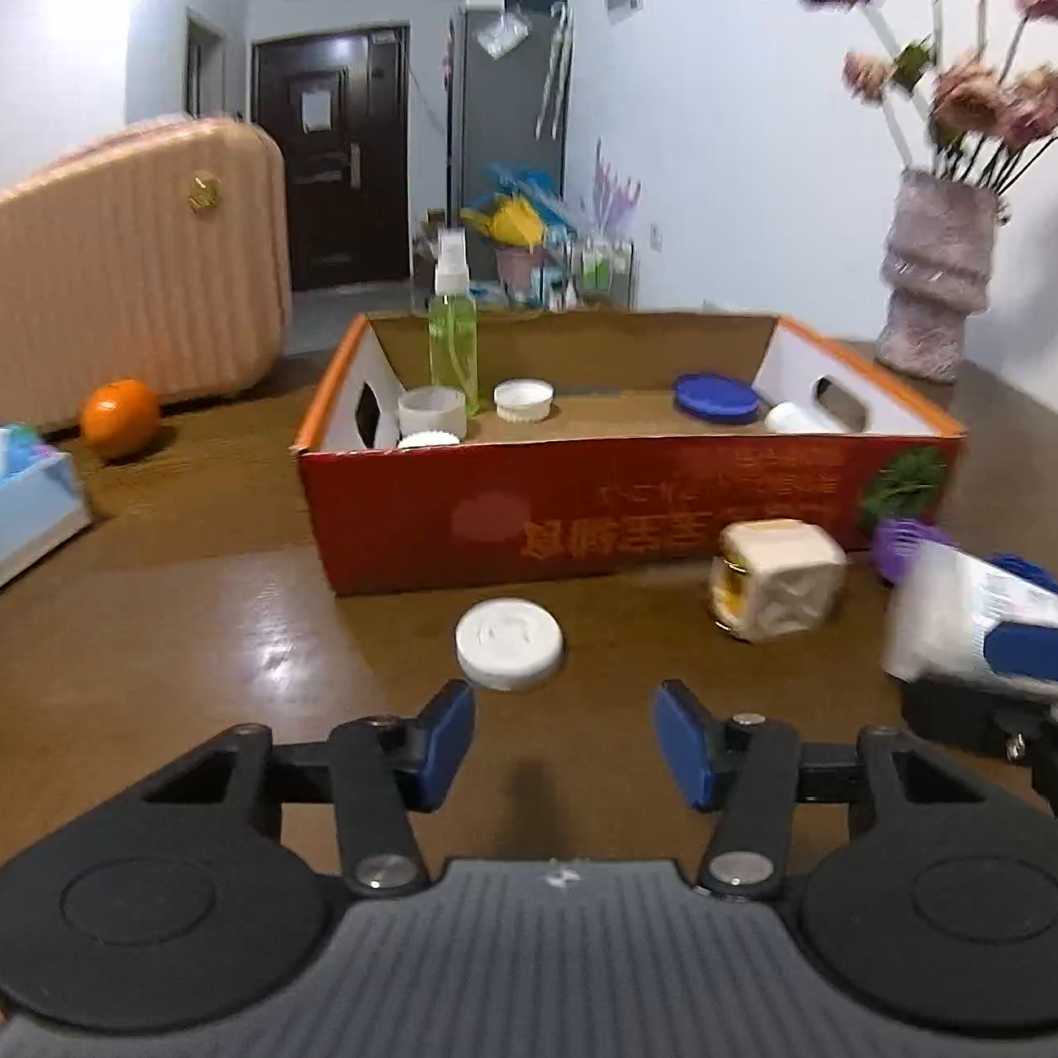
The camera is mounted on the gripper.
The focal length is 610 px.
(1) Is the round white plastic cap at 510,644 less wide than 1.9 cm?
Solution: no
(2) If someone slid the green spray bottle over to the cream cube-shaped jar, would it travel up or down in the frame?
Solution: down
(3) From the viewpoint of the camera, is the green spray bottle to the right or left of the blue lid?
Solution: left
